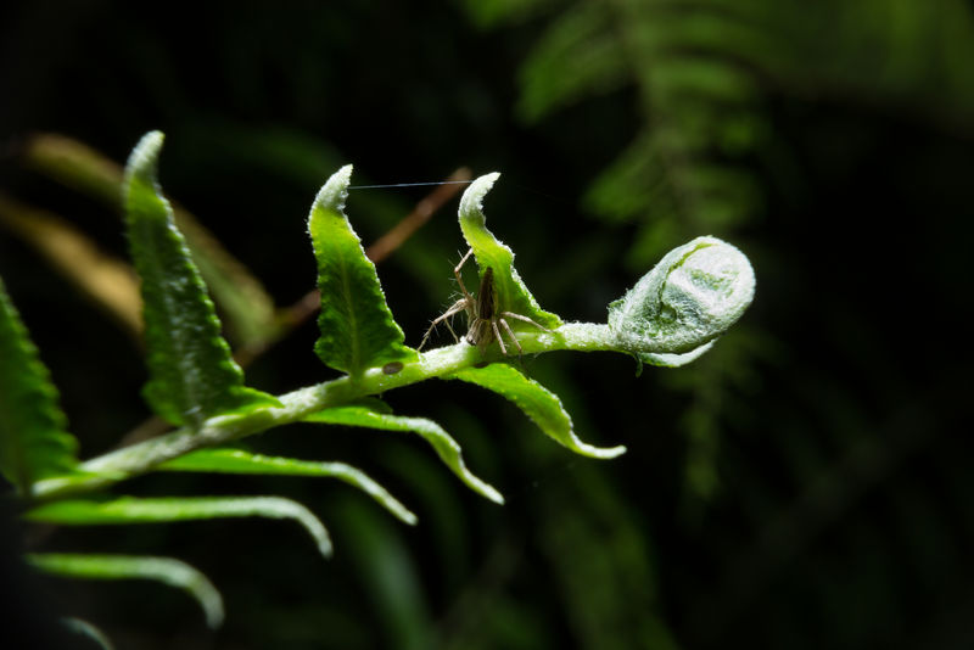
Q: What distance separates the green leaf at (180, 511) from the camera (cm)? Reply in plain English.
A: Its depth is about 12.1 cm.
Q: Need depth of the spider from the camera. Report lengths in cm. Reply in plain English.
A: Around 11.2 cm.
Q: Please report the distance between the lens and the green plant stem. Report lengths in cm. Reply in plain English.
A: Depth: 11.1 cm.
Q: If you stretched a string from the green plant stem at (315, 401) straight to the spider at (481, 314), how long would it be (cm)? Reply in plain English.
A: Best guess: 1.8 cm.
